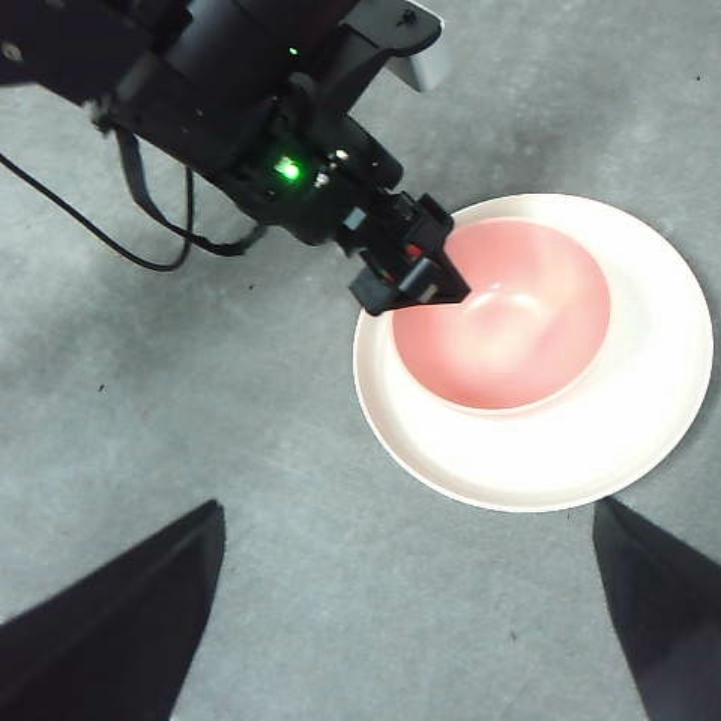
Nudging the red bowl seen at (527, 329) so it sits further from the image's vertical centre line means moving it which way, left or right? Right.
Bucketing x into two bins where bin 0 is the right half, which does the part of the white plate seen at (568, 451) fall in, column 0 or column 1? Column 0.
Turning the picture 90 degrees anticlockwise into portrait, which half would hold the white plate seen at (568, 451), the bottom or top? Top.
